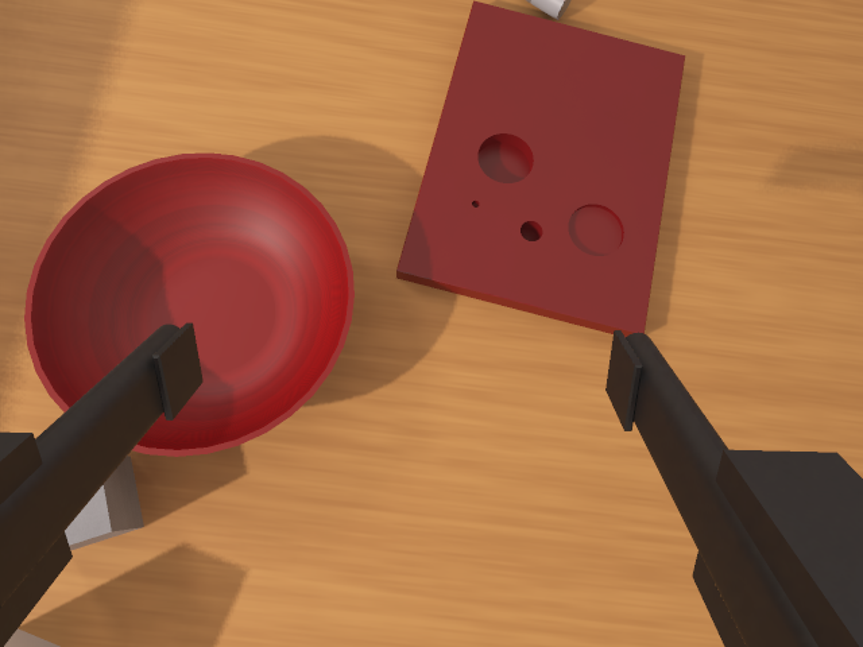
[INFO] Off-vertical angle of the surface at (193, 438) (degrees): 32
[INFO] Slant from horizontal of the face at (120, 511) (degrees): 90
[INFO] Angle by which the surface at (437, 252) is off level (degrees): 0
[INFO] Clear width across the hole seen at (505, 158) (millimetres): 35
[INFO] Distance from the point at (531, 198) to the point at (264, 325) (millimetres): 175
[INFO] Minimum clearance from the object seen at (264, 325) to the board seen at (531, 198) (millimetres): 36
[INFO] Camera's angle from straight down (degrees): 16
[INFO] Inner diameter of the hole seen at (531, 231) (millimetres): 14
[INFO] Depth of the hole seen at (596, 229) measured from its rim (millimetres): 3
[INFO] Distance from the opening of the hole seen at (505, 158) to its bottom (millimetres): 10
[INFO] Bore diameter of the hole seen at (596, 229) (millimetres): 34
